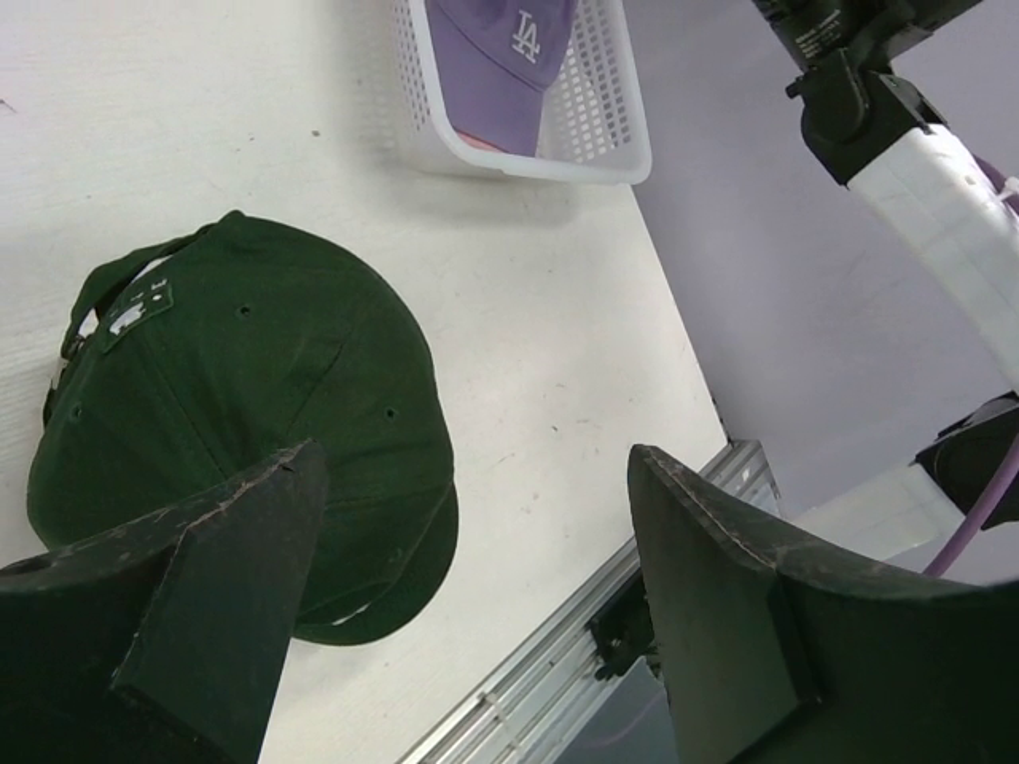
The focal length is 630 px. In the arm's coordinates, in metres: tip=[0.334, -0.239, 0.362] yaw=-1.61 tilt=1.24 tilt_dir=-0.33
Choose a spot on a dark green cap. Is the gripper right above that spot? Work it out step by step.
Dark green cap: pixel (249, 341)
Where the gripper would land: (160, 514)
Error right in the picture ≈ -0.025 m (as if seen from straight overhead; perspective puts the point's pixel right of the landing spot)
Error up in the picture ≈ 0.052 m
Picture right, in the arm's axes = (cos(yaw), sin(yaw)) = (cos(-1.61), sin(-1.61)) = (-0.039, -0.999)
Picture up, in the arm's axes = (-sin(yaw), cos(yaw)) = (0.999, -0.039)
Move = error right × picture right + error up × picture up = -0.025 × (-0.039, -0.999) + 0.052 × (0.999, -0.039) = (0.053, 0.023) m
Goal = tip + move = (0.334, -0.239) + (0.053, 0.023) = (0.387, -0.216) m
Distance to move = √(0.053² + 0.023²) = 0.058 m
Lined up (within 0.02 m)? 0.058 ≥ 0.02, so no
